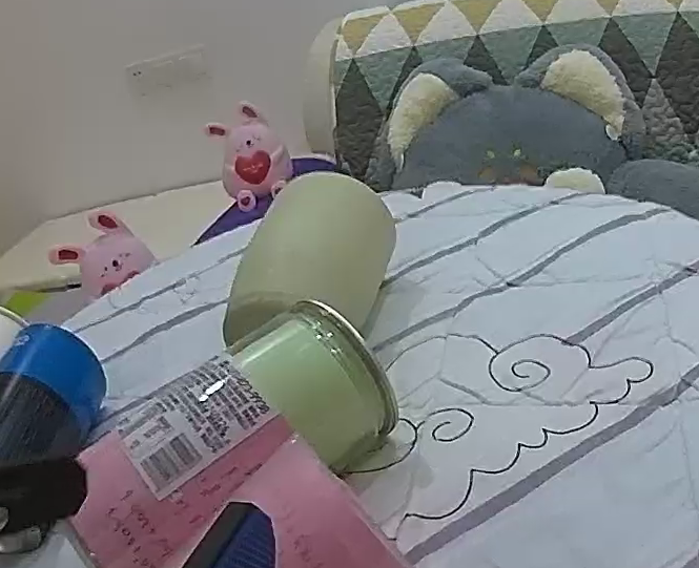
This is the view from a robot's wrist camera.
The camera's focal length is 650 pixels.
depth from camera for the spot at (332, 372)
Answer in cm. around 23.9 cm
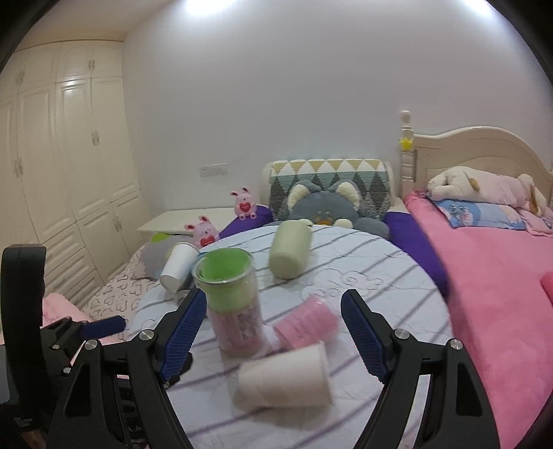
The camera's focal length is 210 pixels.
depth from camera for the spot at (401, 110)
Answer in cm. around 88.2 cm
